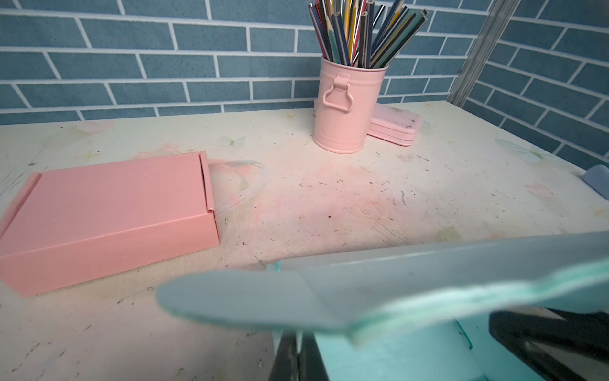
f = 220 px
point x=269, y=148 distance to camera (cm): 36
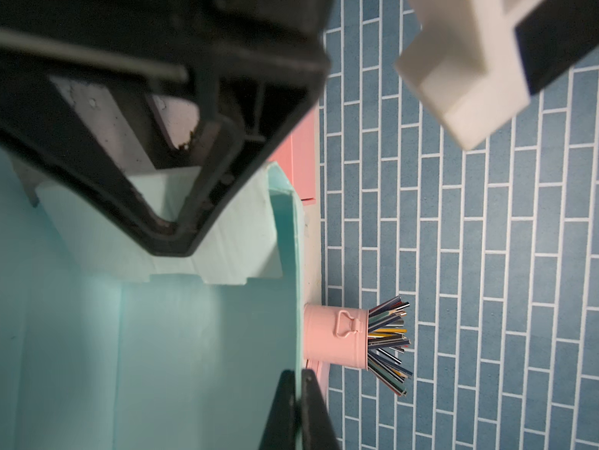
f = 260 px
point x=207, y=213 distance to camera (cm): 7
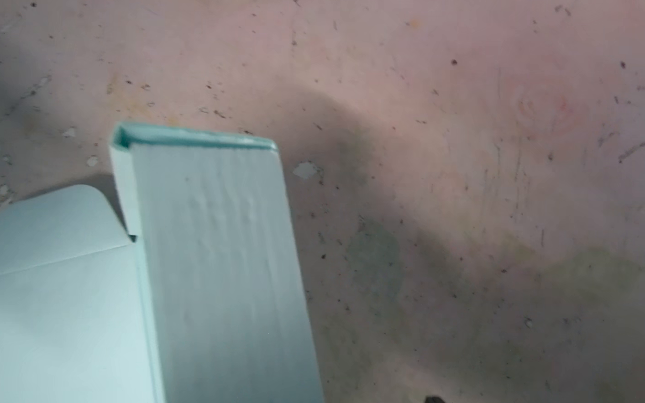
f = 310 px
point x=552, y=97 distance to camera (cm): 19
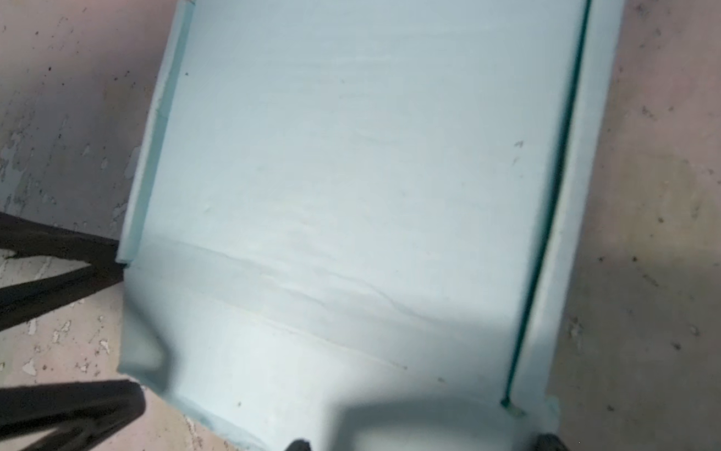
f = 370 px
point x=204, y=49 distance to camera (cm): 15
